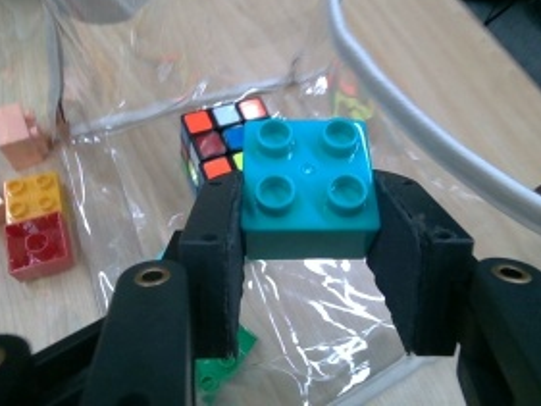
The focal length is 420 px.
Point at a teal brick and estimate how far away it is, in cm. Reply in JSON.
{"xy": [309, 183], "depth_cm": 9.4}
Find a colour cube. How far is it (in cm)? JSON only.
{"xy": [220, 141], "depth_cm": 25.9}
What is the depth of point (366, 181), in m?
0.10
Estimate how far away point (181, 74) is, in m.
0.36
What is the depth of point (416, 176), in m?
0.34
